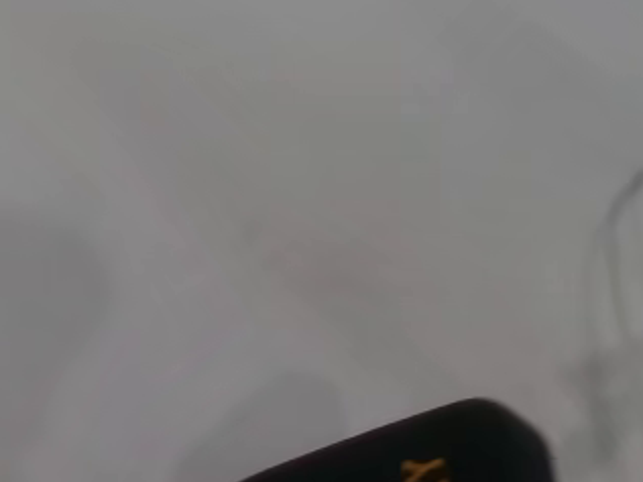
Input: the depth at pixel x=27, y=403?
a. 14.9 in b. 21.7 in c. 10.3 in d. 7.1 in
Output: c
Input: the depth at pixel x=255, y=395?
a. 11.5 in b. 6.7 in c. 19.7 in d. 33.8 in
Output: a
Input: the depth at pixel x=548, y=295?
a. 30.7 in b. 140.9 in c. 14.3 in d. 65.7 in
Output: c
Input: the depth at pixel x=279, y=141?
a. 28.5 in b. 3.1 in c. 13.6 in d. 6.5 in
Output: c
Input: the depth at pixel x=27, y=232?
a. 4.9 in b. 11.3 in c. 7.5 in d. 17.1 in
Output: b
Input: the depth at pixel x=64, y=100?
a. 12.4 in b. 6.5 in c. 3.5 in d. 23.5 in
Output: a
